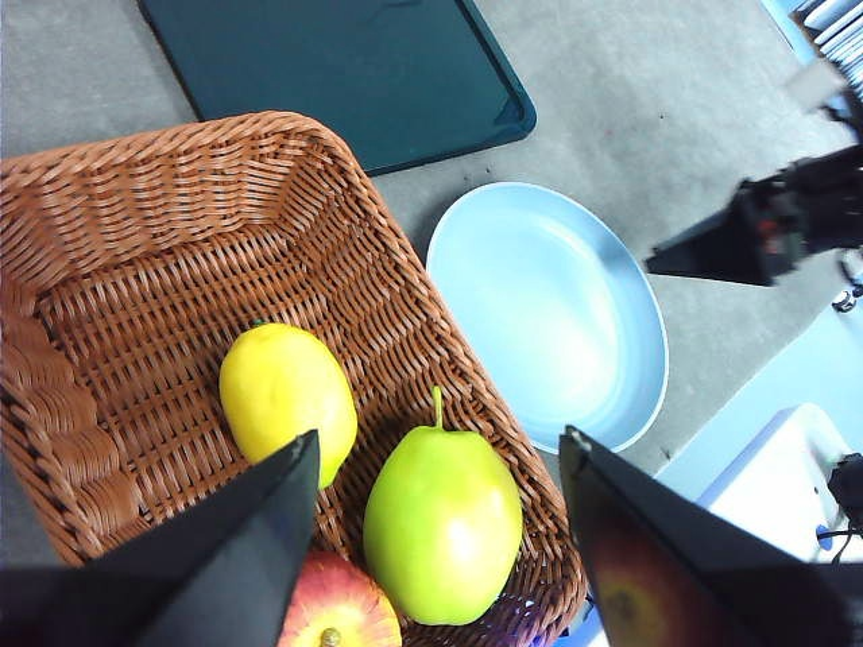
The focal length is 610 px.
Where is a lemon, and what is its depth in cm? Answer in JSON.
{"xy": [287, 394], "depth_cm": 26.5}
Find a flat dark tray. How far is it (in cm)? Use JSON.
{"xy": [336, 74], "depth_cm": 42.8}
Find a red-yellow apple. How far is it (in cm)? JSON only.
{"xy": [336, 607], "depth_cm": 24.6}
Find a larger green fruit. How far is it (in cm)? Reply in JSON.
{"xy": [442, 526], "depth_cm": 26.1}
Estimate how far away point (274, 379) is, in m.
0.27
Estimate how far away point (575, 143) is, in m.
0.54
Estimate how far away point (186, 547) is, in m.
0.08
